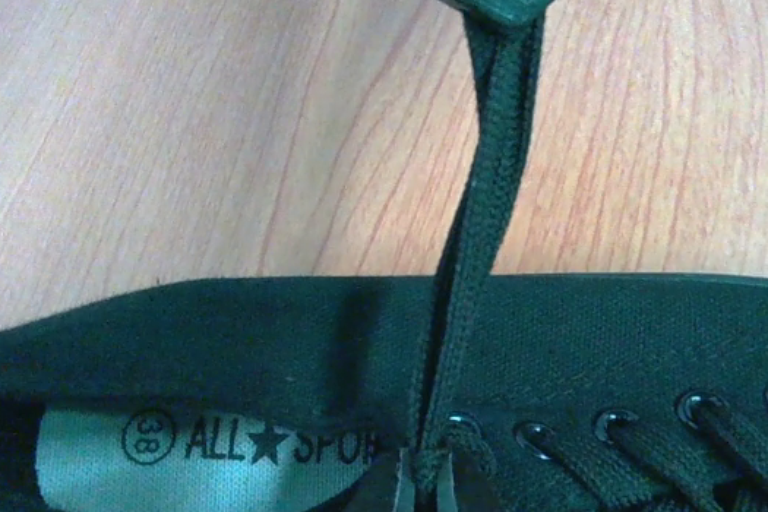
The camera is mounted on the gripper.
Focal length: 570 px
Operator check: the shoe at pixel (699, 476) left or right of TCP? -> right
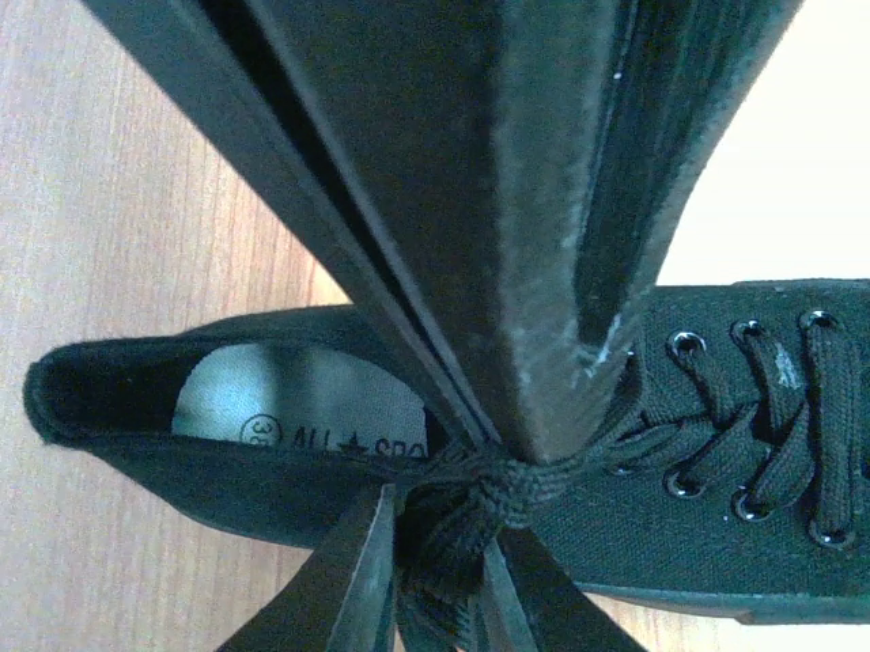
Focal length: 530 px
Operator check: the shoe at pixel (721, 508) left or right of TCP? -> right
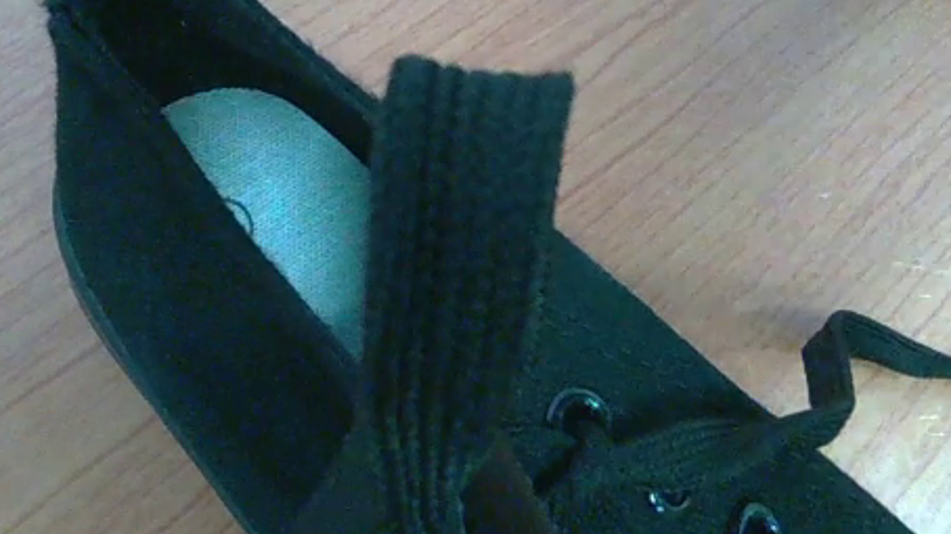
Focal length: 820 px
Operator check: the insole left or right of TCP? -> left
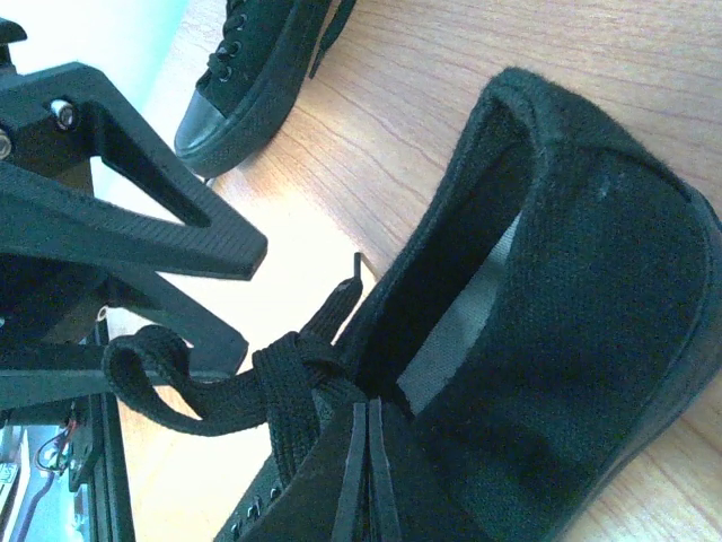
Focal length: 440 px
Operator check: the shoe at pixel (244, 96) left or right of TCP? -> left
